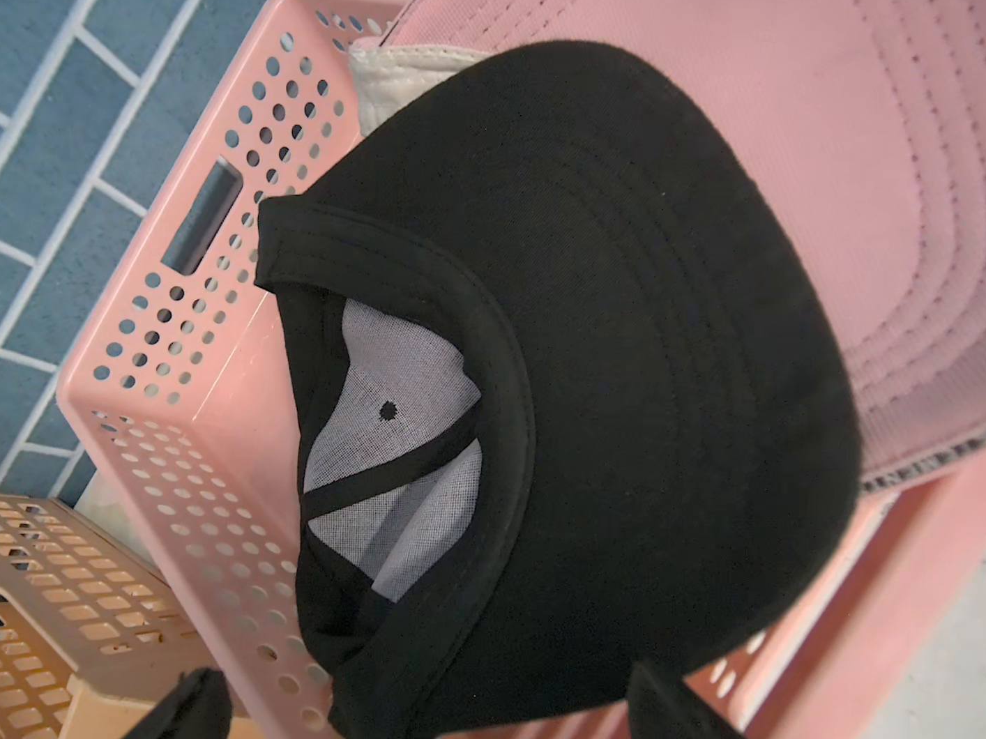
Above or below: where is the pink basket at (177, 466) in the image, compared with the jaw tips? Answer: Above
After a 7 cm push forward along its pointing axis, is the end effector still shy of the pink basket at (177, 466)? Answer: Yes
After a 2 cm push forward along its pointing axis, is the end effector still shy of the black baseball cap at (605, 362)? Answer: Yes
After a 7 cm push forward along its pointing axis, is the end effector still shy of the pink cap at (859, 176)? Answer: No
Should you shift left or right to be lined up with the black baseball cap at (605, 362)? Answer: Right
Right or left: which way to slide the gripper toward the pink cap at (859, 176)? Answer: Right
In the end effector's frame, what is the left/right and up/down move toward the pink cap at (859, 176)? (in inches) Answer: 3.7 in right and 3.3 in up
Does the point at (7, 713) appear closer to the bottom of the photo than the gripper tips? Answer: Yes
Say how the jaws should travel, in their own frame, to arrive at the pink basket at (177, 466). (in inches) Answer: 5.4 in left, 2.2 in down and 6.1 in forward
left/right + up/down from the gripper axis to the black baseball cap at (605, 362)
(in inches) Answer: 1.7 in right and 1.8 in up
